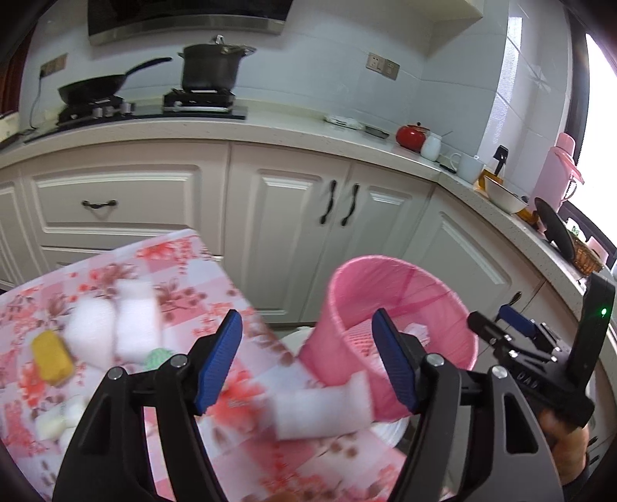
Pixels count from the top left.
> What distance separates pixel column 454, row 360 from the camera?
around 28.5 cm
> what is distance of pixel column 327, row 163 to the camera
around 54.5 cm
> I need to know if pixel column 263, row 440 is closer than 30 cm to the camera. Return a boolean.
true
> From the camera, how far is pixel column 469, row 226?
around 52.6 cm
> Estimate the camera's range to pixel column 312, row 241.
around 69.0 cm
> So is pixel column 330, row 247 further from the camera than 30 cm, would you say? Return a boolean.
true
